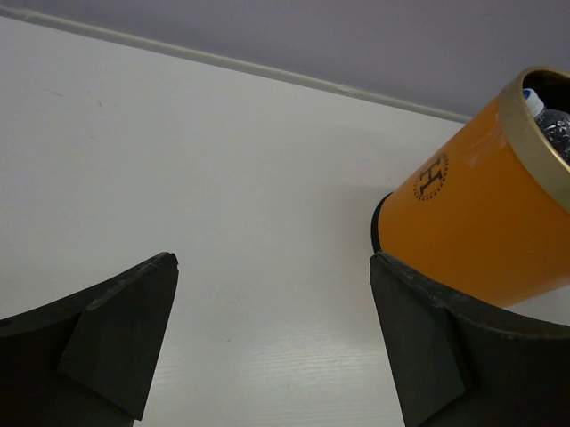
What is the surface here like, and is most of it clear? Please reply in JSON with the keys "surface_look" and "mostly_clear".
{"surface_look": "pale, whitish and smooth", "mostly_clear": true}
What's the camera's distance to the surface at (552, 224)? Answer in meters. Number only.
0.31
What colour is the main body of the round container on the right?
The main body of the container is orange.
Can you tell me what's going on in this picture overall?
An orange bin with a gold-coloured rim and a dark letter H emblem stands at the right, with a bottle visible inside it. It rests on a pale, mostly empty surface that meets a greyish wall. Two dark gripper fingers reach in from the bottom of the view.
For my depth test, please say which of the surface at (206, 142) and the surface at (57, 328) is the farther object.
surface at (206, 142)
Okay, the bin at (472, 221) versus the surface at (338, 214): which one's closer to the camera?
bin at (472, 221)
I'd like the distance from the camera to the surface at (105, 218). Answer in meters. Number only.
0.40
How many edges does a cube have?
Twelve edges
